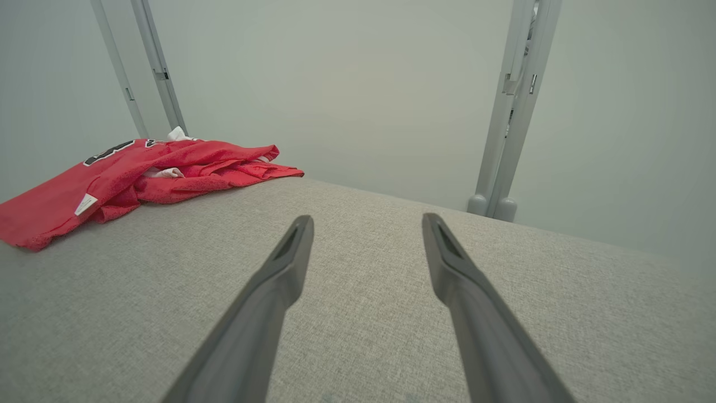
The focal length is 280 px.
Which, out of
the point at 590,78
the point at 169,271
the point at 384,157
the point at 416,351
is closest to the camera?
the point at 416,351

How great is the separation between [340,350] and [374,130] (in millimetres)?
508

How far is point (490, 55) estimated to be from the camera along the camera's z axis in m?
0.472

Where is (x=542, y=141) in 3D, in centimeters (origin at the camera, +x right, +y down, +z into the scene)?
(33.5, -10.8, 49.3)

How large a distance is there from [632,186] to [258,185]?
624 mm

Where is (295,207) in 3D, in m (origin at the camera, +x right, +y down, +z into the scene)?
(-0.077, 0.008, 0.337)

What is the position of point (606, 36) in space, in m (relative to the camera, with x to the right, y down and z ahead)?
(0.380, -0.254, 0.401)

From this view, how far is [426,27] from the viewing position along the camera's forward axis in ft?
1.622

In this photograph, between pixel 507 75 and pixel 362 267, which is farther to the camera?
pixel 507 75

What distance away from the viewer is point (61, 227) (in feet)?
0.951

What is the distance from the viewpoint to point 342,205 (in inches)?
13.61

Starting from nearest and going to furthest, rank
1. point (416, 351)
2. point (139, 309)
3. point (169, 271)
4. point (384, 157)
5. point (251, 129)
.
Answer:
point (416, 351) < point (139, 309) < point (169, 271) < point (384, 157) < point (251, 129)

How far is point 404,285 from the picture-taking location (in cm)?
22.3

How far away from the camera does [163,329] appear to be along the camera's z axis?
0.192m

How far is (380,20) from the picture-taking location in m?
0.520

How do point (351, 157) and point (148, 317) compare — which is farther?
point (351, 157)

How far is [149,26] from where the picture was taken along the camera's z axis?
0.731 meters

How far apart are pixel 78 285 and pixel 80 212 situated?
0.104m

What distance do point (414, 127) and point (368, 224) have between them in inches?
13.54

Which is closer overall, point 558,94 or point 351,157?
point 558,94

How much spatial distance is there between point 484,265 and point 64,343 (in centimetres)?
33.3

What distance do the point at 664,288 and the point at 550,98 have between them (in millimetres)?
355

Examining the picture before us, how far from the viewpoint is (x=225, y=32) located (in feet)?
2.184
